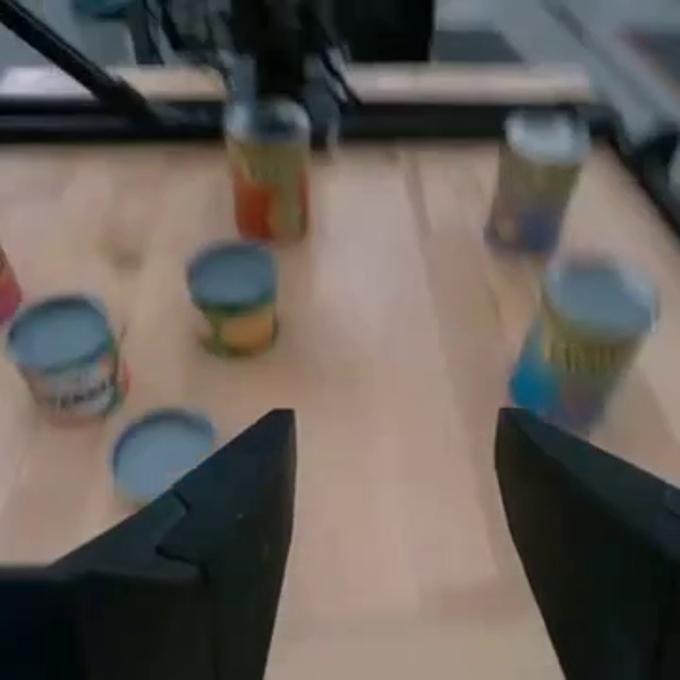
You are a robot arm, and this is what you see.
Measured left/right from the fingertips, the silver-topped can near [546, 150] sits 142 mm to the right.
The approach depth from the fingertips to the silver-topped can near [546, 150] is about 400 mm.
